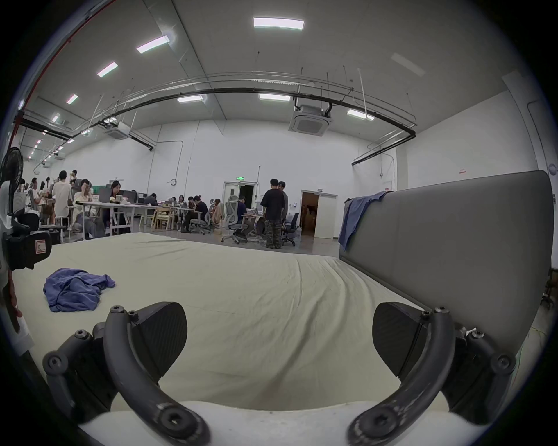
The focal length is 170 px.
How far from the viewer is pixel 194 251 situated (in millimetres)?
1031

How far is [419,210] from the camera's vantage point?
544 mm

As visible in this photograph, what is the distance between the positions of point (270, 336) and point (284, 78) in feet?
19.50

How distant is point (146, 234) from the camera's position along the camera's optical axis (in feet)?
4.10

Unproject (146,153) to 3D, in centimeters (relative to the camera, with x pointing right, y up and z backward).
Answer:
(-730.1, 385.9, -668.9)

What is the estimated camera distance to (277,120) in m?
6.90

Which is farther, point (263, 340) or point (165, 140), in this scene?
point (165, 140)

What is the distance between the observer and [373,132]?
629.1cm

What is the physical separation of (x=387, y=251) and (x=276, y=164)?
709.1 cm

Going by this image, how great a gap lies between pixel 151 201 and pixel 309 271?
5435 millimetres

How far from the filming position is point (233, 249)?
1.30m

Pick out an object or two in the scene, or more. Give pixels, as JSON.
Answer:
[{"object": "shirt", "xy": [73, 289]}]

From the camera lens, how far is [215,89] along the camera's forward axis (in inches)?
120.00

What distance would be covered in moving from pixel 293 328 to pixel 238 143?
26.302 ft

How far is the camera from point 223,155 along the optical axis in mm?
7039

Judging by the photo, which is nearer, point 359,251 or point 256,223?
point 359,251

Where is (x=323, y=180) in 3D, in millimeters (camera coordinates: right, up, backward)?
(2053, 2001, -7352)
